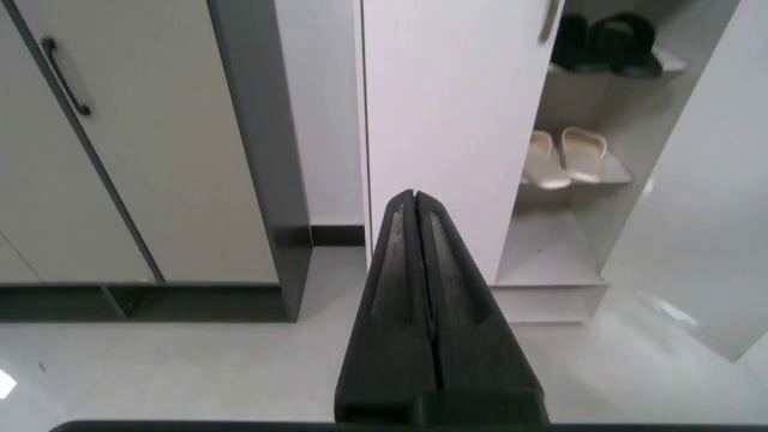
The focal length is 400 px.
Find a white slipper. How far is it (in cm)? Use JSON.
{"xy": [585, 144], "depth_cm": 73.1}
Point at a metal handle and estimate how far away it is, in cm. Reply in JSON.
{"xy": [49, 43], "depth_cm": 48.4}
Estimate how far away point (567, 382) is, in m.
0.770
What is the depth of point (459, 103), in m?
0.518
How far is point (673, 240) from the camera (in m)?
0.624
